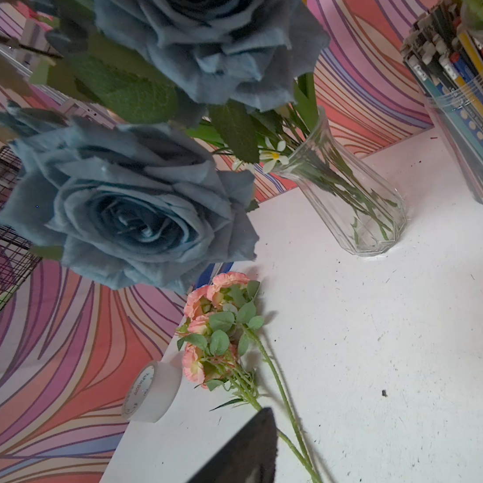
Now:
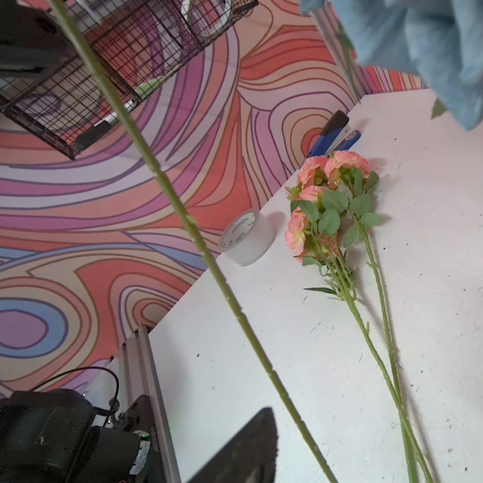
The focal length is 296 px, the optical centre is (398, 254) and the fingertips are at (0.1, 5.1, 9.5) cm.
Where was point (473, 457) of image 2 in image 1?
[363, 467]
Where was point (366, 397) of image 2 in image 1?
[286, 474]
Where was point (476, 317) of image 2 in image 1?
[347, 361]
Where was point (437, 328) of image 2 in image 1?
[324, 384]
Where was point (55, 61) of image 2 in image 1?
out of view
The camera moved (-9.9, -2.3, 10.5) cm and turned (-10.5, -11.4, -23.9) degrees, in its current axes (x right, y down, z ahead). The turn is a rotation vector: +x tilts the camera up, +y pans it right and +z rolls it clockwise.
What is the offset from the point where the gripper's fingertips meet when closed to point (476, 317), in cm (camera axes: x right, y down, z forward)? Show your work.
Same point in image 1: (347, 361)
Lens distortion: small
Without the rotation = (347, 361) rotated by (10.5, 11.4, 23.9) degrees = (380, 287)
Parallax in x = 380 - 476 = -96 px
Pixels from centre = 380 - 398 = -18 px
Depth = (focal length * move right - pixels from centre * move ahead) / parallax = (296 * (-9.9) - (-18) * 10.5) / (-96) = (-2930.4 - (-189)) / (-96) = -2741.4 / (-96) = 28.6 cm
Right of the camera ~ 7.5 cm
Down from the camera ~ 5.8 cm
From the fingertips = (right, down, depth) - fingertips = (7.5, 5.8, 28.6) - (0.1, 5.1, 9.5) = (7.4, 0.7, 19.1) cm
Between the fingers? no
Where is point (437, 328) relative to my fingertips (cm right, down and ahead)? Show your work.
Same point in image 1: (324, 384)
Lens distortion: small
Without the rotation = (324, 384) rotated by (10.5, 11.4, 23.9) degrees = (354, 296)
Parallax in x = 354 - 437 = -83 px
Pixels from centre = 354 - 398 = -44 px
Depth = (focal length * move right - pixels from centre * move ahead) / parallax = (296 * (-9.9) - (-44) * 10.5) / (-83) = (-2930.4 - (-462)) / (-83) = -2468.4 / (-83) = 29.7 cm
Right of the camera ~ 4.0 cm
Down from the camera ~ 7.0 cm
From the fingertips = (right, down, depth) - fingertips = (4.0, 7.0, 29.7) - (0.1, 5.1, 9.5) = (3.9, 1.9, 20.2) cm
Between the fingers? no
